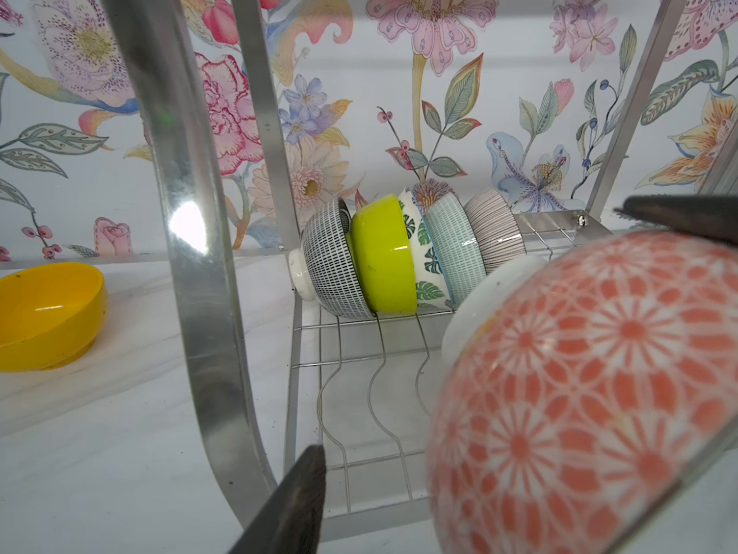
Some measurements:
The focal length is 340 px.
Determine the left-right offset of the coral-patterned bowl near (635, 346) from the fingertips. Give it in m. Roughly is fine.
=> right: 0.04m
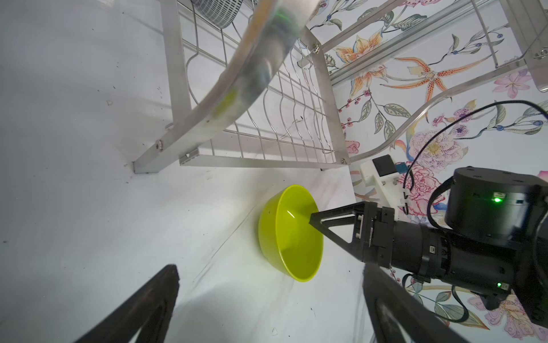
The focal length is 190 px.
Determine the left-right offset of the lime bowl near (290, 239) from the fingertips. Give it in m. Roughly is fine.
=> right: 0.03m
